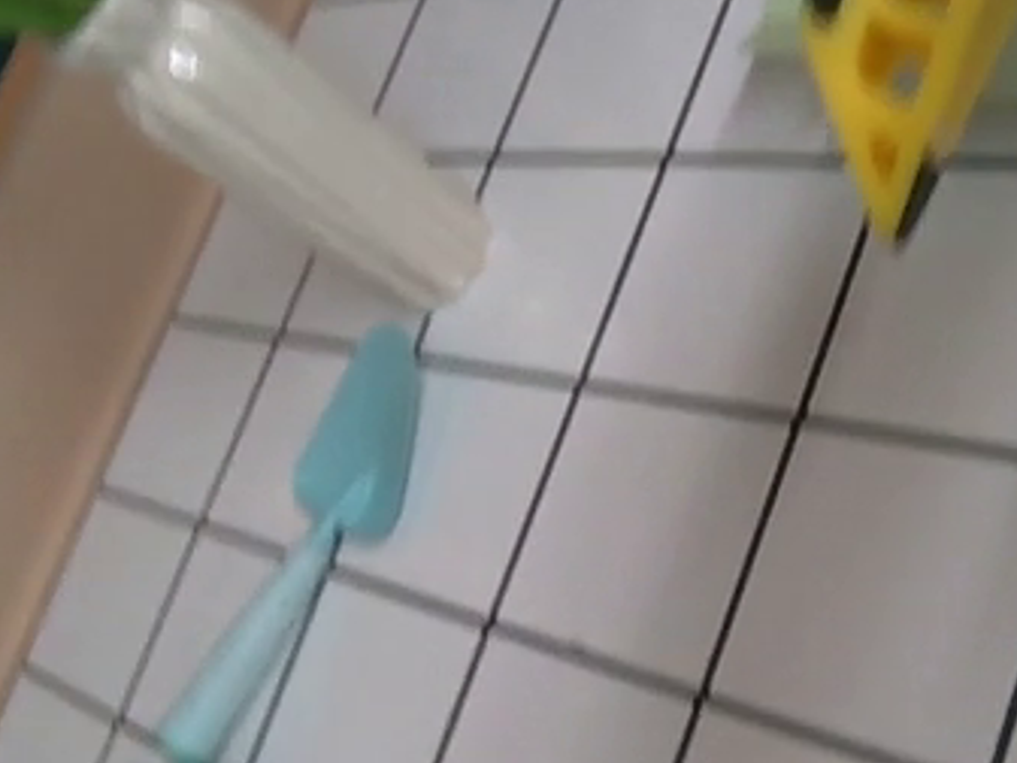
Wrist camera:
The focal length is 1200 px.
Vertical direction of the teal trowel from the white ribbed vase in the frame: down
For horizontal centring in the image, the white ribbed vase has to move to the right.
the way the teal trowel has to move sideways to be horizontally centred in the shot: right.
